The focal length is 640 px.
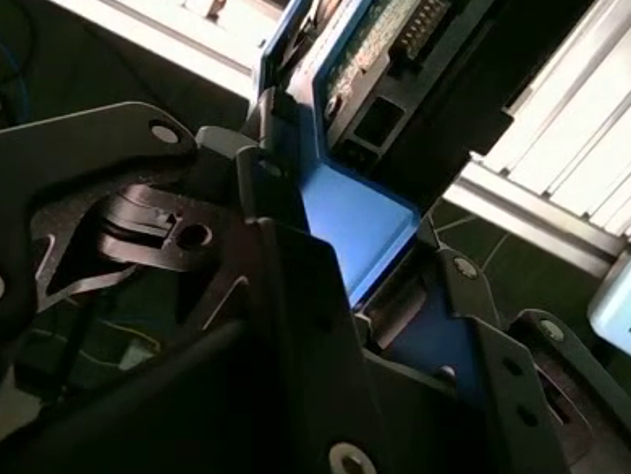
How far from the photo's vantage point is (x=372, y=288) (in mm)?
138

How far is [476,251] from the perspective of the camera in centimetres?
157.6

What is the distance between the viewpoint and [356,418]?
74mm

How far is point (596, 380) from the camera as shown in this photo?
116 millimetres

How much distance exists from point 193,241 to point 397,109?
0.05 metres

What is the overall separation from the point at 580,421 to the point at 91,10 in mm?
387

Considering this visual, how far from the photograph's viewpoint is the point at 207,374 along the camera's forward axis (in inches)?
3.07

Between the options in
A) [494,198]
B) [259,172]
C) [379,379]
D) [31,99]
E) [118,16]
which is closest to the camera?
[379,379]

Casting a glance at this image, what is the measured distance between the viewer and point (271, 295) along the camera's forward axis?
0.278ft

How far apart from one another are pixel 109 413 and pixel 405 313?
0.07 meters

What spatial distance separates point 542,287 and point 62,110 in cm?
121.7

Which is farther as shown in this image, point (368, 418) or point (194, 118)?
point (194, 118)

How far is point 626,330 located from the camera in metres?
0.52

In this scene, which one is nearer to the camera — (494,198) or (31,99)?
(494,198)

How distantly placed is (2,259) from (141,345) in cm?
165.5

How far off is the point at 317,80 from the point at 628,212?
0.42 m

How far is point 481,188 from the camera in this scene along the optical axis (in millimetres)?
487

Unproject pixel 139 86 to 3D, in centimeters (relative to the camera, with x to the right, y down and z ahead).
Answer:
(-36.2, -31.1, 128.7)

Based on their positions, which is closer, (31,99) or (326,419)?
(326,419)

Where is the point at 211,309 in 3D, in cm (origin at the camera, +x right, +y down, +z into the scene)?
(-1.6, 1.1, 9.8)

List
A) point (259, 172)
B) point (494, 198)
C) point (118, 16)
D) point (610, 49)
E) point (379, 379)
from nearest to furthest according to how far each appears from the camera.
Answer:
point (379, 379) → point (259, 172) → point (118, 16) → point (610, 49) → point (494, 198)

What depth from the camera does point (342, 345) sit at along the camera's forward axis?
3.28 inches

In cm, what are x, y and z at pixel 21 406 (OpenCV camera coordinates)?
(-3.3, 1.9, 7.0)
